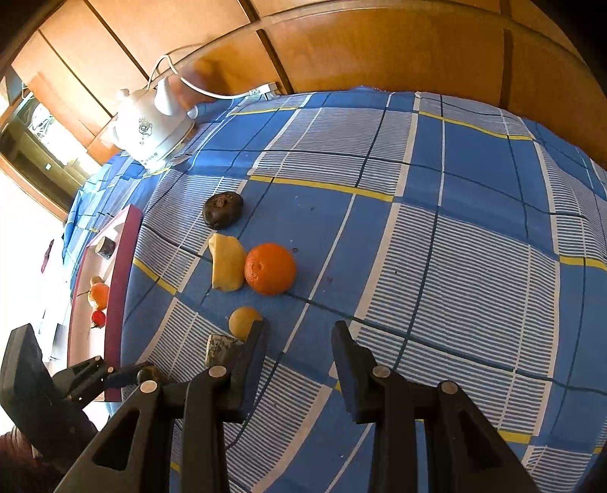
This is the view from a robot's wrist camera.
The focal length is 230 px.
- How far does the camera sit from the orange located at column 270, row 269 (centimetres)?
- 16.3 centimetres.
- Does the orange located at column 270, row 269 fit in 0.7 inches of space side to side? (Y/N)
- N.
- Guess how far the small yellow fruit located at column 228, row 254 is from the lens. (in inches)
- 7.3 inches.
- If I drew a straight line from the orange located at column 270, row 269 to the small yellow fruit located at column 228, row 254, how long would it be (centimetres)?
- 4.5 centimetres.
